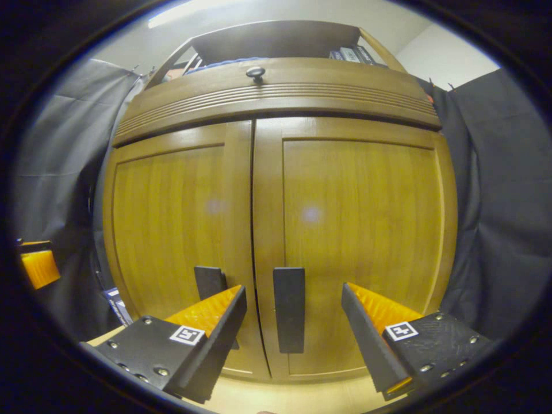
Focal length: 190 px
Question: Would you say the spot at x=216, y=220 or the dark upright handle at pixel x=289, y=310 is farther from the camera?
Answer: I think the spot at x=216, y=220.

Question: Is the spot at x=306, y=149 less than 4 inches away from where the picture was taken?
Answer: no

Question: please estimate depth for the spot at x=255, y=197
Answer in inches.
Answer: I'd say 7.7 inches.

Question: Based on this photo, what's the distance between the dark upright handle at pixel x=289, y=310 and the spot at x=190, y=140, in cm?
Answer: 26.2 centimeters

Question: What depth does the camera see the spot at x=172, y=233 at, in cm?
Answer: Roughly 21.6 centimeters.

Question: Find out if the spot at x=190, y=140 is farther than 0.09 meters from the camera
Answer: yes

